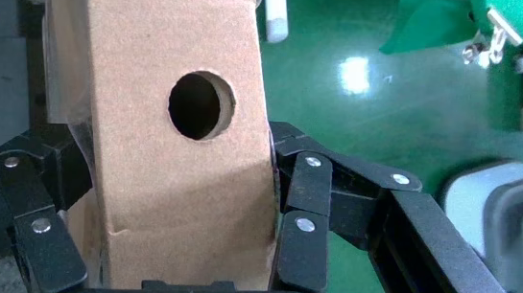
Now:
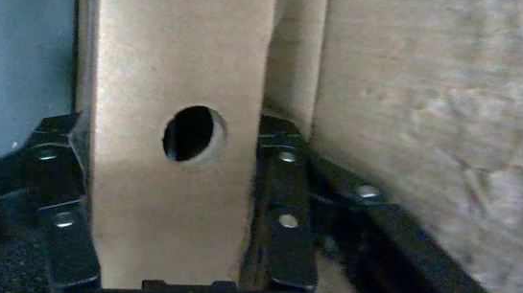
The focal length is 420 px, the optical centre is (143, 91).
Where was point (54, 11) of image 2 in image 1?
[16, 93]
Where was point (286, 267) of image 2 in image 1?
on the gripper
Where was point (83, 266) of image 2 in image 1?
on the gripper
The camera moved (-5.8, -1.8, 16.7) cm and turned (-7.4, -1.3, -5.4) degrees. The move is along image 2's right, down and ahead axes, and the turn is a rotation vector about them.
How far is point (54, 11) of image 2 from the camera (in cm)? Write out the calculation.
Match in image 1: (16, 93)
Lens distortion: small
Without the rotation = (16, 93) rotated by (7.4, 1.3, 5.4) degrees = (28, 27)
Shift in x = 28 - 54 = -26 px
Pixels from centre = 28 - 143 = -115 px
Depth = (focal length · move right - pixels from centre · move ahead) / shift = (420 · (-5.8) - (-115) · 16.7) / (-26) = (-2436 - (-1920.5)) / (-26) = -515.5 / (-26) = 19.8 cm
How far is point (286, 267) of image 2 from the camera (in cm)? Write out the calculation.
Match in image 1: it moves with the camera, so can't triangulate
Estimated depth ≈ 8.0 cm
